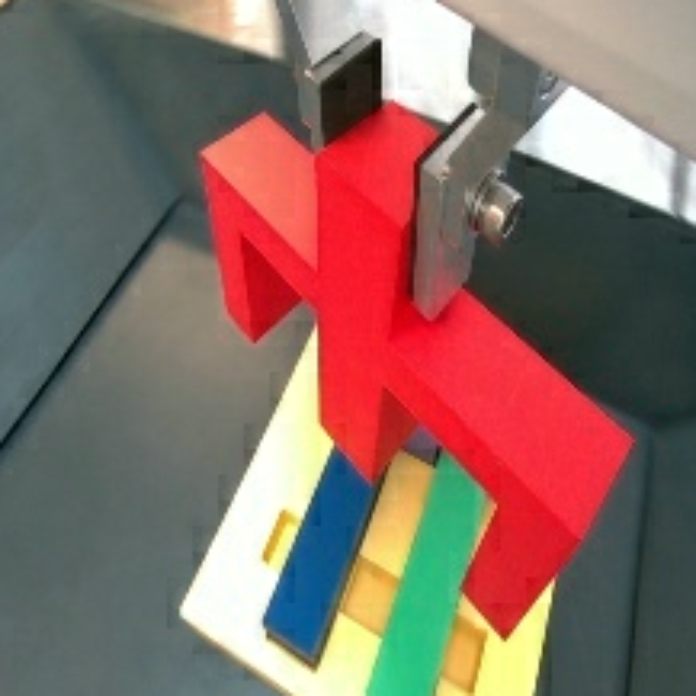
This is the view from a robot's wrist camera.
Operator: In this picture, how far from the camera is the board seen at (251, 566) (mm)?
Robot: 355 mm
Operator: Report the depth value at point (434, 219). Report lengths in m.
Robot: 0.118 m
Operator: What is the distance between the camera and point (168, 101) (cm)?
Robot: 52.1 cm
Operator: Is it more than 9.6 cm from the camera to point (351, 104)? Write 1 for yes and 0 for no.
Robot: 1
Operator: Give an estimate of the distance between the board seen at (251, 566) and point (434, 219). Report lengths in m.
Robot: 0.288 m
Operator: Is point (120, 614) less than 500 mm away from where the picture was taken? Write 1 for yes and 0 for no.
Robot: 1
